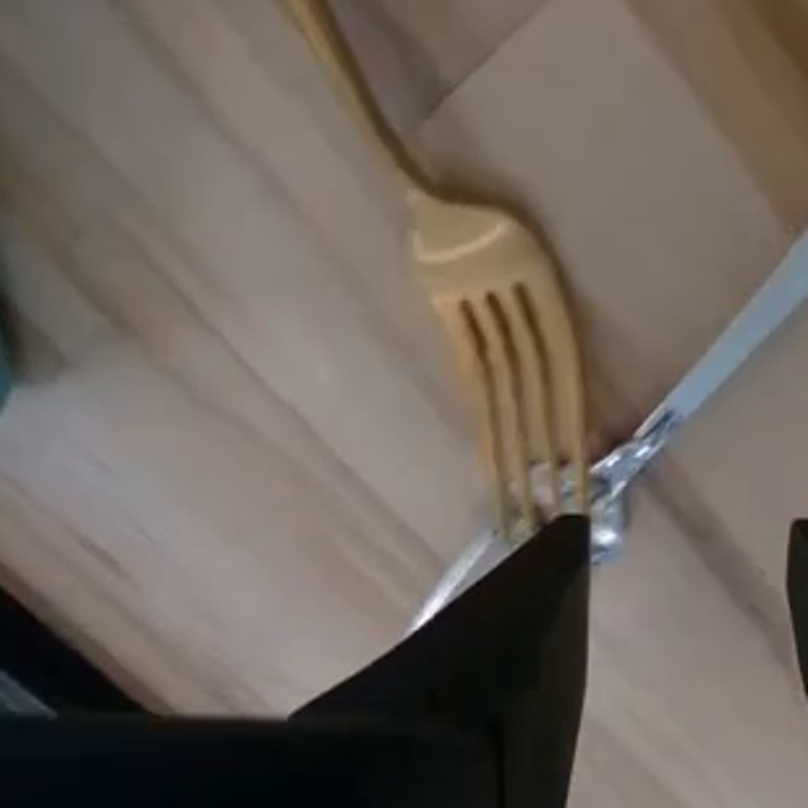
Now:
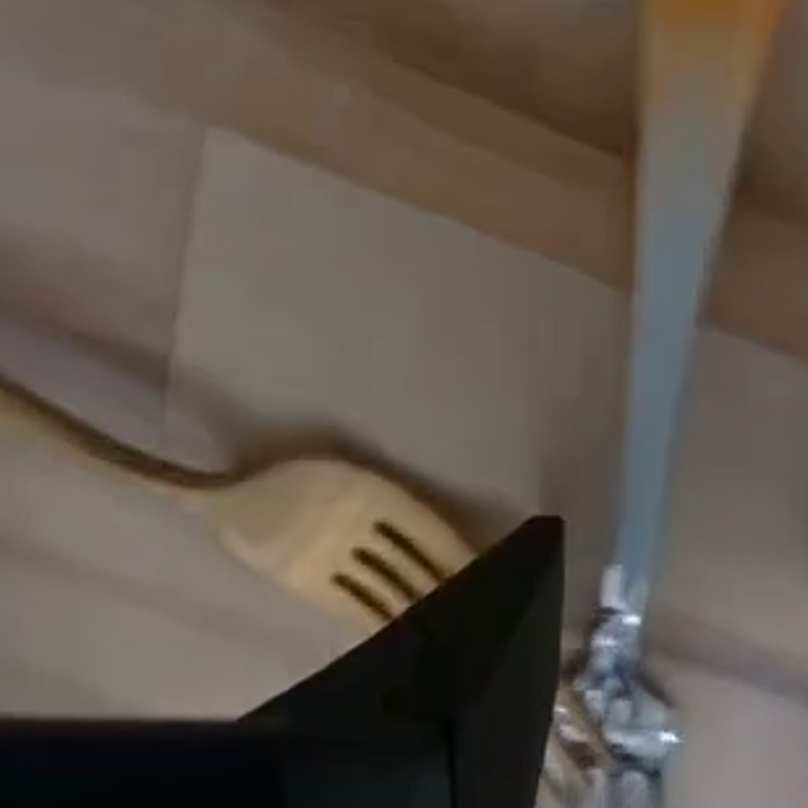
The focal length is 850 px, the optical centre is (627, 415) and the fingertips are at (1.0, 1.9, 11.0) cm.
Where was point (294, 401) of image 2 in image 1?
[515, 165]
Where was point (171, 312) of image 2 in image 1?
[479, 60]
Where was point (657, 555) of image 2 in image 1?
[690, 417]
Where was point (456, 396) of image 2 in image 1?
[628, 227]
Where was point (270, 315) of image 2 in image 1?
[543, 102]
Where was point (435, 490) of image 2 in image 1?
[570, 281]
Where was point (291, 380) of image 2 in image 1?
[527, 153]
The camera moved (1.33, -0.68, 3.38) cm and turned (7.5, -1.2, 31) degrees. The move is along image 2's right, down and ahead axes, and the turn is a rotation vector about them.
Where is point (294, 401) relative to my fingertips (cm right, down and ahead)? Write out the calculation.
In image 1: (515, 165)
Lens distortion: small
Without the rotation = (515, 165) rotated by (-7.5, 1.2, -31) degrees = (454, 363)
Disparity in x = 454 - 294 = 160 px
Pixels from centre = 454 - 627 = -173 px
Depth = (focal length * move right - pixels from centre * move ahead) / disparity = (850 * 1.33 - (-173) * 3.38) / 160 = (1130.5 - (-584.74)) / 160 = 1715.24 / 160 = 10.7 cm
Right of the camera = (x - centre x) * depth / focal length = (294 - 627) * 10.7 / 850 = -4.2 cm
Down from the camera = (y - centre y) * depth / focal length = (401 - 415) * 10.7 / 850 = -0.2 cm
From the fingertips = (right, down, depth) - fingertips = (-4.2, -0.2, 10.7) - (1.0, 1.9, 11.0) = (-5.2, -2.1, -0.3) cm
Between the fingers? no
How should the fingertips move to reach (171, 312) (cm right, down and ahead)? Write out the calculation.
In image 1: (479, 60)
Lens distortion: small
Without the rotation = (479, 60) rotated by (-7.5, 1.2, -31) degrees = (375, 296)
Disparity in x = 375 - 171 = 204 px
Pixels from centre = 375 - 627 = -252 px
Depth = (focal length * move right - pixels from centre * move ahead) / disparity = (850 * 1.33 - (-252) * 3.38) / 204 = (1130.5 - (-851.76)) / 204 = 1982.26 / 204 = 9.7 cm
Right of the camera = (x - centre x) * depth / focal length = (171 - 627) * 9.7 / 850 = -5.2 cm
Down from the camera = (y - centre y) * depth / focal length = (312 - 415) * 9.7 / 850 = -1.2 cm
From the fingertips = (right, down, depth) - fingertips = (-5.2, -1.2, 9.7) - (1.0, 1.9, 11.0) = (-6.2, -3.1, -1.3) cm
Between the fingers? no
